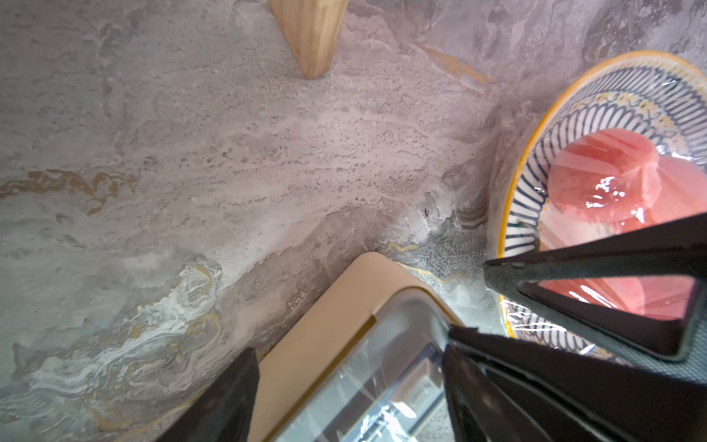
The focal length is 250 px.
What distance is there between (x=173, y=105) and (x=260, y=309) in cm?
11.2

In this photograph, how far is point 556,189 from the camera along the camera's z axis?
0.15 metres

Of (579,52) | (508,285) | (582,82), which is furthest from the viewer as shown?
(579,52)

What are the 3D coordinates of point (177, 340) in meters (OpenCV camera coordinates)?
(-0.096, 0.064, 0.137)

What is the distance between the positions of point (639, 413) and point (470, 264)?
122 millimetres

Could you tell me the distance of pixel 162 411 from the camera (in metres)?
0.14

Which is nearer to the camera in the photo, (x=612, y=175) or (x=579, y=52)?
(x=612, y=175)

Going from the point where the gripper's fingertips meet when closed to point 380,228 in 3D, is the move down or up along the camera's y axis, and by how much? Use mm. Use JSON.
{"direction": "up", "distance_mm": 44}

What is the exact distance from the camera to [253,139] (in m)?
0.14

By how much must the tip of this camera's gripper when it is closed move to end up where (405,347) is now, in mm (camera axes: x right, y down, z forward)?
(21, -3, 1)

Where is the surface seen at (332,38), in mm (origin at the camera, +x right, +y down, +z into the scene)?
(-8, -71, 106)

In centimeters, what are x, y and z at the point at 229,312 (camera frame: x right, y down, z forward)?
(-6.9, 5.1, 14.2)

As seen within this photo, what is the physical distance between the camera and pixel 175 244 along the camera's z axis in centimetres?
13.3

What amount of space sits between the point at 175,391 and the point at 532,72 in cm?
29.1

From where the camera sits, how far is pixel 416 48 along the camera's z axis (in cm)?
15.0

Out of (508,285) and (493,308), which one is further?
(493,308)

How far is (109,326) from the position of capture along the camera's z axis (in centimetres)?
13.0

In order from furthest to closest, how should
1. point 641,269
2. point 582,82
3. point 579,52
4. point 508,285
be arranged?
1. point 579,52
2. point 582,82
3. point 508,285
4. point 641,269

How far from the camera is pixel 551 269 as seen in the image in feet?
0.31

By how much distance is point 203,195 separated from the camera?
0.438ft

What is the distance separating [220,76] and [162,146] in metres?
0.04

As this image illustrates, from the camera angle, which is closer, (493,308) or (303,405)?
(303,405)

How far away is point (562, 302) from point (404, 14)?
16.2 cm

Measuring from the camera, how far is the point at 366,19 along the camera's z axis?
14.2 centimetres

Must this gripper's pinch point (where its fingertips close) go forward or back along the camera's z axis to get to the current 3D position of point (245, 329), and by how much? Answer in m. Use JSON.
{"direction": "forward", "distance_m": 0.049}

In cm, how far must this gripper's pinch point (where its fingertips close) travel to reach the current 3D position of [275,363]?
5.8

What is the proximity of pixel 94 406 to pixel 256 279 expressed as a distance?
0.10 m
